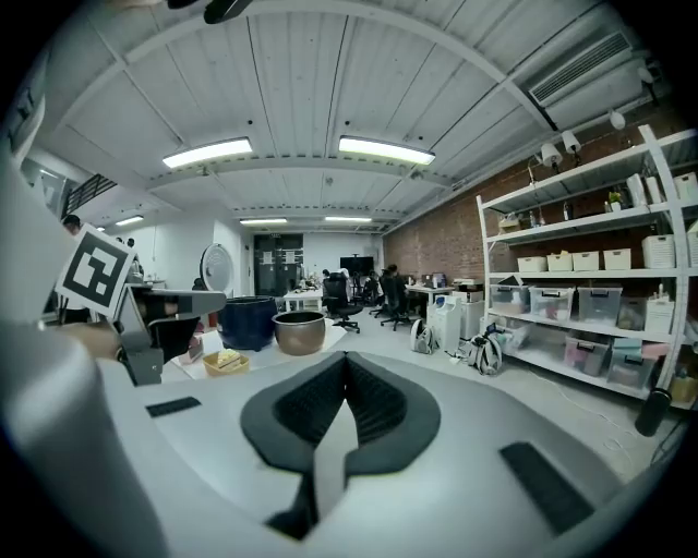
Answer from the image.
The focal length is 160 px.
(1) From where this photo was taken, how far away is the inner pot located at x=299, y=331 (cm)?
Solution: 59 centimetres.
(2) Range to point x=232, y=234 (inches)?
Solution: 154 inches.
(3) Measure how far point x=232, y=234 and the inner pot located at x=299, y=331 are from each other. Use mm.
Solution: 4660 millimetres.
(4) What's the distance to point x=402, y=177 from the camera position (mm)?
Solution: 2479 millimetres.
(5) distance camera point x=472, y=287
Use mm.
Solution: 2262 millimetres.
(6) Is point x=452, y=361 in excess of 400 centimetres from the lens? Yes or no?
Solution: No.
